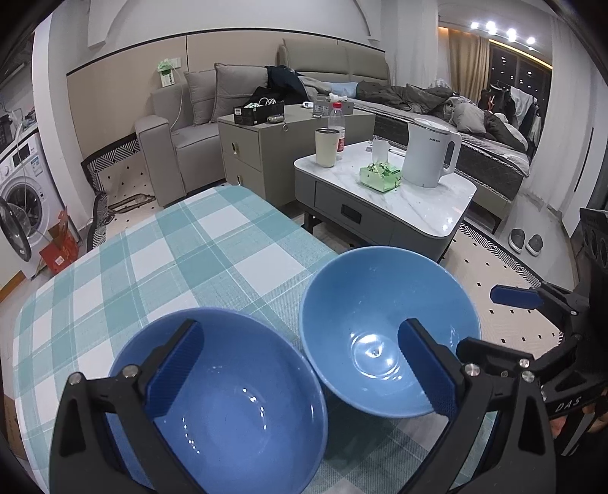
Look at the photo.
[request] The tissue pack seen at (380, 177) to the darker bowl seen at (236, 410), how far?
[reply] about 67 centimeters
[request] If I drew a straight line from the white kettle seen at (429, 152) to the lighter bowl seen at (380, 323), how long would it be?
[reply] about 67 centimeters
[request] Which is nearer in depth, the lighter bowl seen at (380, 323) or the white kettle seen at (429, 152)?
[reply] the lighter bowl
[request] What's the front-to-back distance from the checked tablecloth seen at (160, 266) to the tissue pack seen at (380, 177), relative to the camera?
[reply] about 32 centimeters
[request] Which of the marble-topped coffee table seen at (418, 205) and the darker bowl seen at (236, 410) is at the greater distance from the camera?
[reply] the marble-topped coffee table
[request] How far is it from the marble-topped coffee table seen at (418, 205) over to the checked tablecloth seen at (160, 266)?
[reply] about 68 centimeters
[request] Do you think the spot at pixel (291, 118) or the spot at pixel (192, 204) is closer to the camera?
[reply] the spot at pixel (192, 204)
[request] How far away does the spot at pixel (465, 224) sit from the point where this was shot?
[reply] about 120 centimeters
